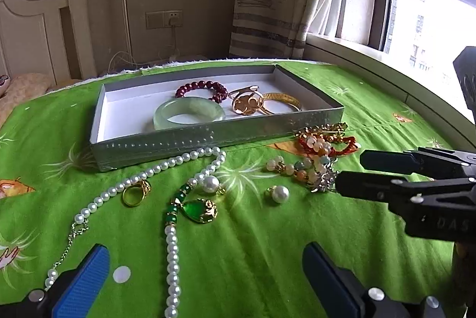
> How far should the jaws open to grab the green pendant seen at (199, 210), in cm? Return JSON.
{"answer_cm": 2.3}
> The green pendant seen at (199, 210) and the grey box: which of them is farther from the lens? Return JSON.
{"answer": "grey box"}
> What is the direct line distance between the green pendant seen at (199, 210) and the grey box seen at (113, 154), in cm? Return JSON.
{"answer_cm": 9.3}
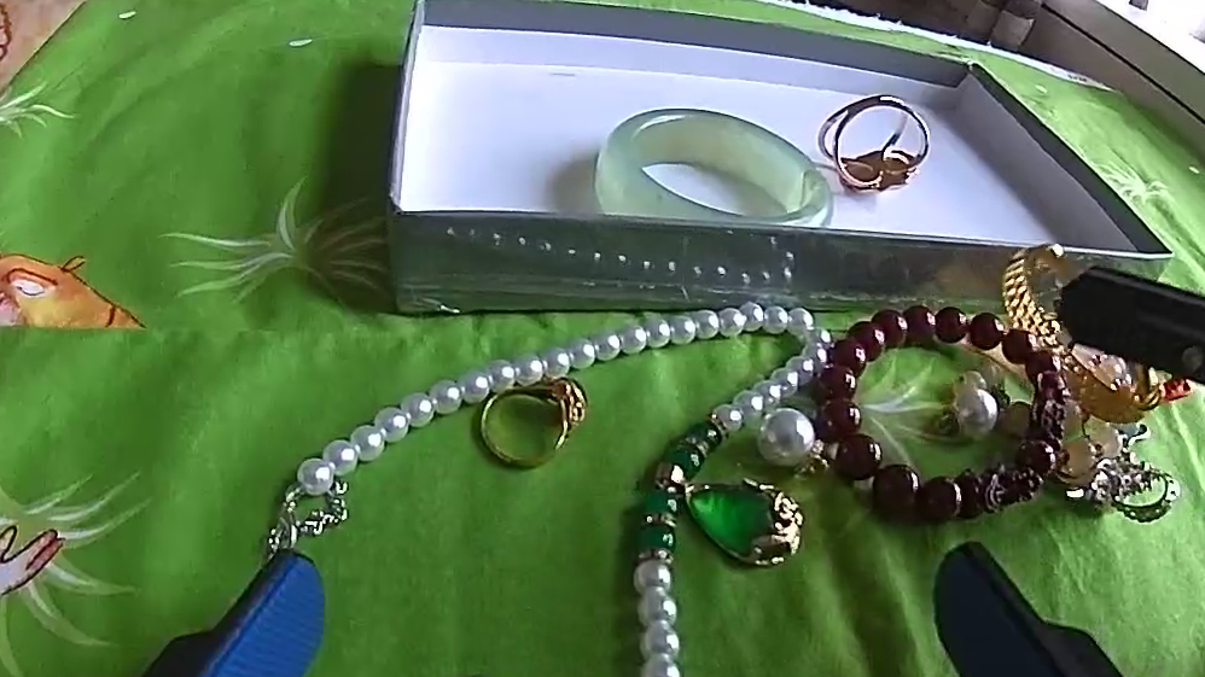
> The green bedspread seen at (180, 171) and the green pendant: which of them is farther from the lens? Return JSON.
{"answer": "green bedspread"}
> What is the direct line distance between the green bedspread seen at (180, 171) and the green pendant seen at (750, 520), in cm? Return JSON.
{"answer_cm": 21.5}
